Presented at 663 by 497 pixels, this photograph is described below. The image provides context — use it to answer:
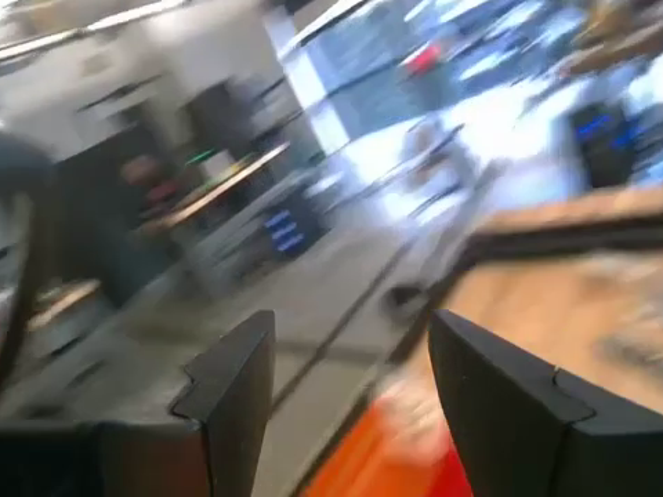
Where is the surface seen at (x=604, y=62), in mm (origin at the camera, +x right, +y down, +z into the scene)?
(980, -668, 1627)

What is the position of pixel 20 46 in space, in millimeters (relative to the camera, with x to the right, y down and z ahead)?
(-2498, -1622, 3493)

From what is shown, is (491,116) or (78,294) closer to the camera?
(78,294)

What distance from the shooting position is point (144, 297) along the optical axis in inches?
154.33

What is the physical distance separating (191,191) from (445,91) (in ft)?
7.833

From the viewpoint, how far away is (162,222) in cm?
374.0

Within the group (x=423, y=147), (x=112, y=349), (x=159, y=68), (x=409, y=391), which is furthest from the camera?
(x=159, y=68)

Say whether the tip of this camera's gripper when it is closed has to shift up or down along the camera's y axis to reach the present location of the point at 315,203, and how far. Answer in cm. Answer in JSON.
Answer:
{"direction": "up", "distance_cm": 42.6}

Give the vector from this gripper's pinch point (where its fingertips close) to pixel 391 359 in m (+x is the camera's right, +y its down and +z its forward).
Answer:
(0.079, 0.139, 0.533)

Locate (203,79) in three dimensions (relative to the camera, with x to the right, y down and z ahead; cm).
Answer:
(-116.1, -153.3, 402.5)

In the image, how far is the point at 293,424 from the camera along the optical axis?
2016 millimetres

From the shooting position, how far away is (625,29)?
1.682 meters

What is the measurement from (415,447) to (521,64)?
12.907 feet

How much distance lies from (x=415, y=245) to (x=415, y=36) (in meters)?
1.983

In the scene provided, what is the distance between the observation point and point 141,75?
3.851 metres

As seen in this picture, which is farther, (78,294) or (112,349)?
(112,349)

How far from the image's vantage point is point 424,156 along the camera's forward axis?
11.501 feet

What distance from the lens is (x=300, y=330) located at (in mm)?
2776

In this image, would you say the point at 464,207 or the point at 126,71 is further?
the point at 126,71

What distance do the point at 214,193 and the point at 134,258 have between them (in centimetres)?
92.2

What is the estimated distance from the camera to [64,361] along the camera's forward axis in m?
3.001

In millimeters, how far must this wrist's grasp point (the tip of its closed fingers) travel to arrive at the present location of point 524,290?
604

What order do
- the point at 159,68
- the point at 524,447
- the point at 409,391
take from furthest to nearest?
the point at 159,68 → the point at 409,391 → the point at 524,447

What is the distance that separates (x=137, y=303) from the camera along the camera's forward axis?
12.808ft

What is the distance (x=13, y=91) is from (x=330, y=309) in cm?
311.1

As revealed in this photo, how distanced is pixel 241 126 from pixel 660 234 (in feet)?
12.200

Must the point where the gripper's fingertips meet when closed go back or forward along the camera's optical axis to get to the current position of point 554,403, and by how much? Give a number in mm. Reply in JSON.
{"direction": "back", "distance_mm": 47}
